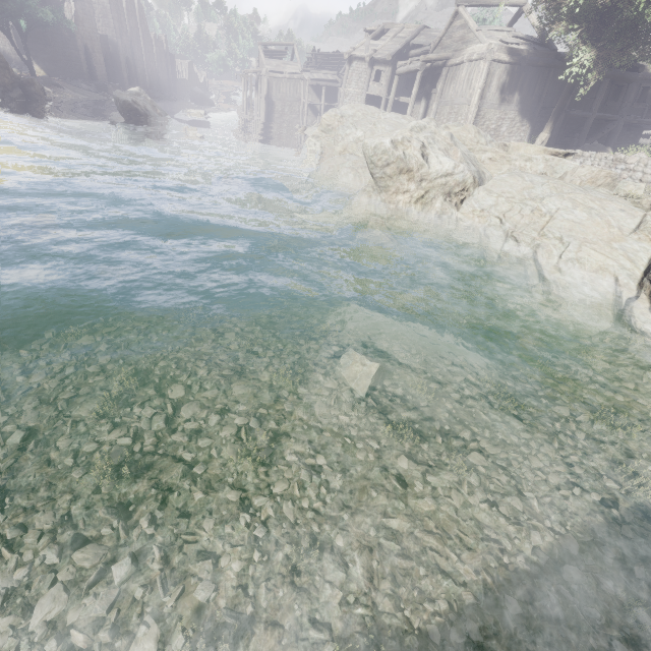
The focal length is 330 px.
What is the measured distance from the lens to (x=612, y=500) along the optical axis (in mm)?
3721

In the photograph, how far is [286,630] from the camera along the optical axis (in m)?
2.61

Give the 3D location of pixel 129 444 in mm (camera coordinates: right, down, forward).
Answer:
(-2323, 1406, 3861)

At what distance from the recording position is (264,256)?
9.41 m

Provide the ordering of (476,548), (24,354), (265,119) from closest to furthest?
1. (476,548)
2. (24,354)
3. (265,119)

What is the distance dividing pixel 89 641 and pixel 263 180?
565 inches

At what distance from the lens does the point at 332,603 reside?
2766 mm

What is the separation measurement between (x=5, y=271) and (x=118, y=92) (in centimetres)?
2753

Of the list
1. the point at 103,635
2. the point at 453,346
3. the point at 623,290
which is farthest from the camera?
the point at 623,290

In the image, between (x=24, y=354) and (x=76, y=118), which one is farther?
(x=76, y=118)

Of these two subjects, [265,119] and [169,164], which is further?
[265,119]

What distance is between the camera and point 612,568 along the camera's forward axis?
314 cm

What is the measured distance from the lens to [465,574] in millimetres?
3004

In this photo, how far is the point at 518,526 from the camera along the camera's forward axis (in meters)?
3.40

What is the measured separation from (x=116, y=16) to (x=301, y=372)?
7115cm

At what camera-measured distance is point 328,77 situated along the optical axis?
43.3m

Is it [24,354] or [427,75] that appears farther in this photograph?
[427,75]

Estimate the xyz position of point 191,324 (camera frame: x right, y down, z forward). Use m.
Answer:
(-2.39, -0.01, 5.82)

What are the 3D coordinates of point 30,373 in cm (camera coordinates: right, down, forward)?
(-422, 69, 464)

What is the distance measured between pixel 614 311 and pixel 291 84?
50.6 m

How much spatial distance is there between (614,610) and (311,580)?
267cm

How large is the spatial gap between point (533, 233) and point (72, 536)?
10505 millimetres

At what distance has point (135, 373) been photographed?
4.64 m
